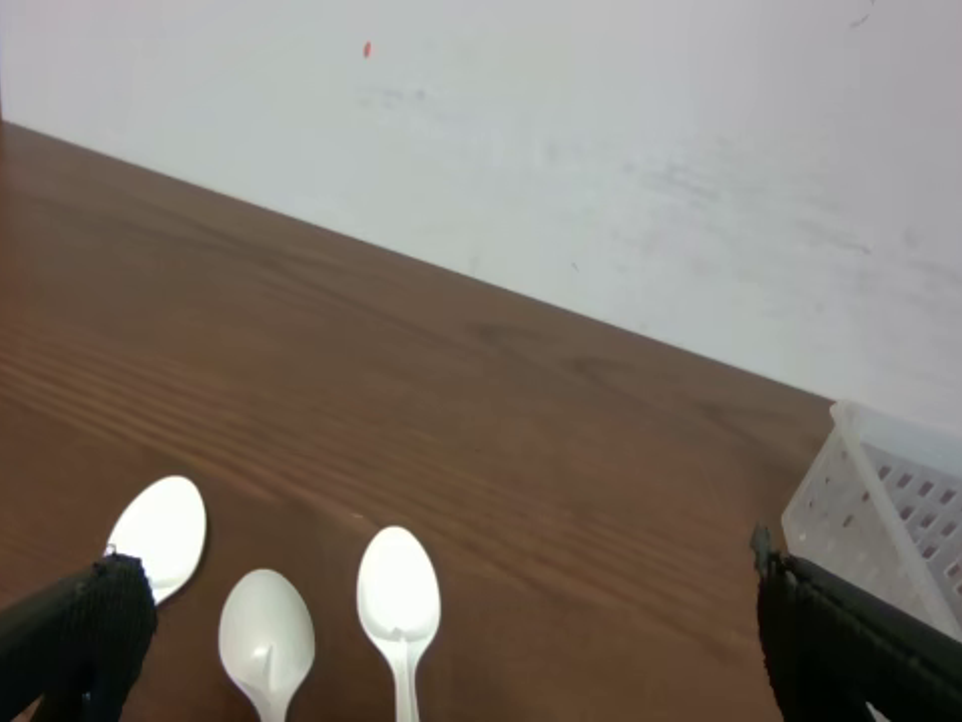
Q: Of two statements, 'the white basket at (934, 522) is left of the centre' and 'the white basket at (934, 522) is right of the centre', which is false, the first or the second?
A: The first
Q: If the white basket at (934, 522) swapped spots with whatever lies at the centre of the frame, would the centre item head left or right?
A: Right
